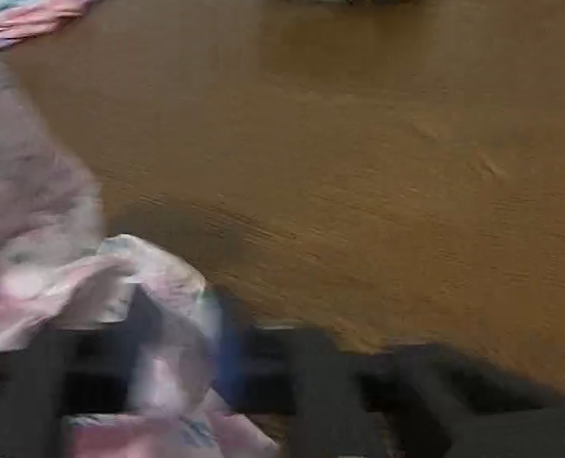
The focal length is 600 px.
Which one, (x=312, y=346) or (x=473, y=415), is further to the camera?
(x=312, y=346)

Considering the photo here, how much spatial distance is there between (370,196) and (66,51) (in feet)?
0.992

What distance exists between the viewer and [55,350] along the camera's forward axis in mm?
90

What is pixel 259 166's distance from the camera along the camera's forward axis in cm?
29.1

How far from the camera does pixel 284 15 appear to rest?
0.435 m

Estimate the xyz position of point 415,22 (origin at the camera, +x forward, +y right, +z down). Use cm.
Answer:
(39.8, 9.6, -14.0)

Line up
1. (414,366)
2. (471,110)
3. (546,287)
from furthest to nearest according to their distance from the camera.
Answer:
(471,110) → (546,287) → (414,366)

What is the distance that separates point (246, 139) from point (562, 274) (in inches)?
6.75

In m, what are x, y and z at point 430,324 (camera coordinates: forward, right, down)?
(0.206, 0.052, 0.034)

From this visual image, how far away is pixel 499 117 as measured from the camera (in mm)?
295

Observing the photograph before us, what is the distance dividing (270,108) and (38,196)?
180 millimetres

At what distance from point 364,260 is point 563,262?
0.261 feet

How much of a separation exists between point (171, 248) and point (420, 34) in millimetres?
235

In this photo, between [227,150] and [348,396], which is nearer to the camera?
[348,396]

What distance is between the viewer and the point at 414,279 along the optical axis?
8.77 inches

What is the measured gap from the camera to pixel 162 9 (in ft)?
1.593

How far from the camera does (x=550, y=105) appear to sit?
298 millimetres

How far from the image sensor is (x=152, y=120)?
1.113 feet

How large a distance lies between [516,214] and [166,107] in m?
0.210

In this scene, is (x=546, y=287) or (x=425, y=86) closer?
(x=546, y=287)

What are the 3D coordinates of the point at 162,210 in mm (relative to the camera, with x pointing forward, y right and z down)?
(274, -55, -8)

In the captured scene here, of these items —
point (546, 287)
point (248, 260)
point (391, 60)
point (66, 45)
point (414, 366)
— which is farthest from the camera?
point (66, 45)

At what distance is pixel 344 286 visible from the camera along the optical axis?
0.226m
